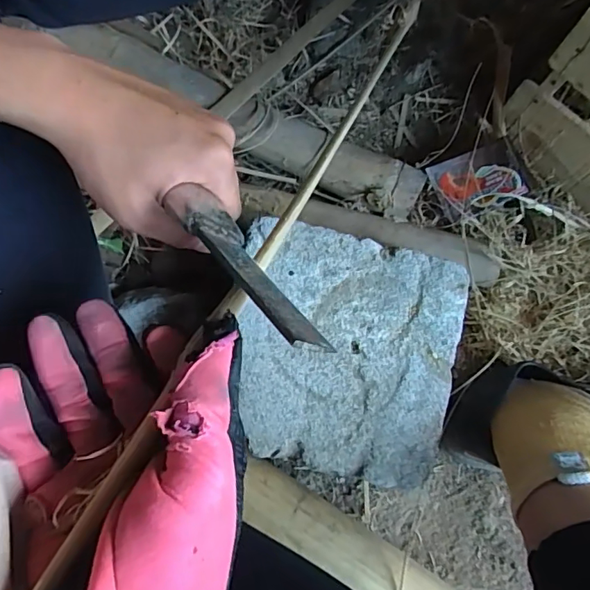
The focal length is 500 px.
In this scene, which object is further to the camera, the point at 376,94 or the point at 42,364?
the point at 376,94

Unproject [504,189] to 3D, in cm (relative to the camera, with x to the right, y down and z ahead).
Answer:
(20.6, -10.4, 49.6)

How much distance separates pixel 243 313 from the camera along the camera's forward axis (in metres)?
0.398

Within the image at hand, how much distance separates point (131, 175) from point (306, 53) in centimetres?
37.8

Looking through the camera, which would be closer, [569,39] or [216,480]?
[216,480]

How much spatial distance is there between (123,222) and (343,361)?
205mm

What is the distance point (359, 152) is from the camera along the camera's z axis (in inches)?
19.46

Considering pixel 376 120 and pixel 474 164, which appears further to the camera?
pixel 376 120

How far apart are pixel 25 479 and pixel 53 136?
17.0 centimetres

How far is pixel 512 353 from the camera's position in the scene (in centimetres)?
45.9

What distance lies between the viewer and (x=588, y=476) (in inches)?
12.93

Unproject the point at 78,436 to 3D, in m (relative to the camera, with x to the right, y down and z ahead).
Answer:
(-0.103, 0.068, 0.241)

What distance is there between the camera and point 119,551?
0.593 ft

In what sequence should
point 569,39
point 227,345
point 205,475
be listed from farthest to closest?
1. point 569,39
2. point 227,345
3. point 205,475

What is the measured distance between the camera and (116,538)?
0.185 m

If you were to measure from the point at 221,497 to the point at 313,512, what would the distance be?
25.3 cm

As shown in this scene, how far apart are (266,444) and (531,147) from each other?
0.397 m

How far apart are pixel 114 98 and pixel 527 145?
42.4 centimetres

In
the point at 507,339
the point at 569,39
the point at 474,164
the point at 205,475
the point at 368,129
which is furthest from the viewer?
the point at 368,129

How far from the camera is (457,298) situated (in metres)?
0.421

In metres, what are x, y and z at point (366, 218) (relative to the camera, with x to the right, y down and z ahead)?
(0.071, -0.075, 0.500)

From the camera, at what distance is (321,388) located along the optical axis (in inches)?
15.87

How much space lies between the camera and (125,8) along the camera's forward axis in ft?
1.392
